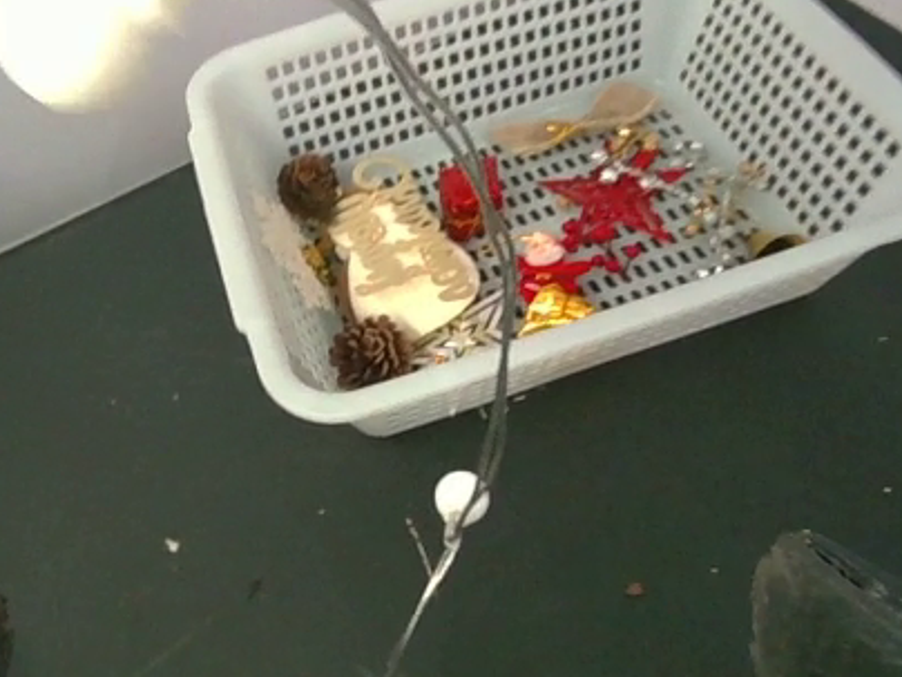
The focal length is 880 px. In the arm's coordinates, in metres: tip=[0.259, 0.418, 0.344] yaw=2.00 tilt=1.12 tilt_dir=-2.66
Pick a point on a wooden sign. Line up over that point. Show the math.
Wooden sign: pixel (420, 264)
Where the gripper would land: below the image
Error right in the image ~ -0.006 m
Error up in the image ~ 0.283 m
Image right, in the arm's axes = (cos(yaw), sin(yaw)) = (cos(2.00), sin(2.00)) = (-0.416, 0.909)
Image up, in the arm's axes = (-sin(yaw), cos(yaw)) = (-0.909, -0.416)
Move = error right * image right + error up * image up = -0.006 * (-0.416, 0.909) + 0.283 * (-0.909, -0.416) = (-0.255, -0.123) m
Goal = tip + move = (0.259, 0.418) + (-0.255, -0.123) = (0.004, 0.295) m
Length of the move = sqrt((-0.255)**2 + (-0.123)**2) = 0.283 m
Lined up already (within 0.02 m)? 0.283 >= 0.02, so no
